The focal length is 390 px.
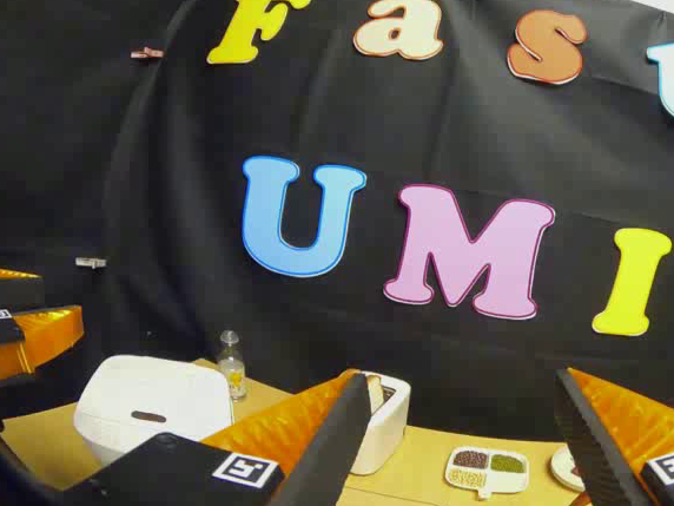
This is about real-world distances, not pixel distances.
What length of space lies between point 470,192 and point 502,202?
0.247 ft

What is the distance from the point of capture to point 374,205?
84.6 cm

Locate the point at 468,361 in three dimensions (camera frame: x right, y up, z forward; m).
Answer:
(0.287, -0.295, 0.812)

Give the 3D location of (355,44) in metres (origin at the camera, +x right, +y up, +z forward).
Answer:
(0.009, 0.590, 0.827)

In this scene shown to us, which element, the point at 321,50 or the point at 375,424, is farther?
the point at 321,50

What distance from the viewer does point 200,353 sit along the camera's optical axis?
958mm

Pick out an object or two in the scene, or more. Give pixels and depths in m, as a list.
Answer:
- white chopstick holder [388,425]: 0.601 m

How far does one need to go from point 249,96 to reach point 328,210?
1.327 feet

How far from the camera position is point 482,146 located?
2.493 ft

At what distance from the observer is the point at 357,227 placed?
0.862 m

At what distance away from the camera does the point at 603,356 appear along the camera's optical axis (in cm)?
70.8

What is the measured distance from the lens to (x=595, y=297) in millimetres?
707

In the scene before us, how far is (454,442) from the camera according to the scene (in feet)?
2.288

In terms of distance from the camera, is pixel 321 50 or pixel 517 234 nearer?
pixel 517 234

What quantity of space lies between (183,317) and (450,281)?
27.50 inches

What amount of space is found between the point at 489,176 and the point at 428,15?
0.511 metres

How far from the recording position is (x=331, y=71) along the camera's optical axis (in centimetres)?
85.0
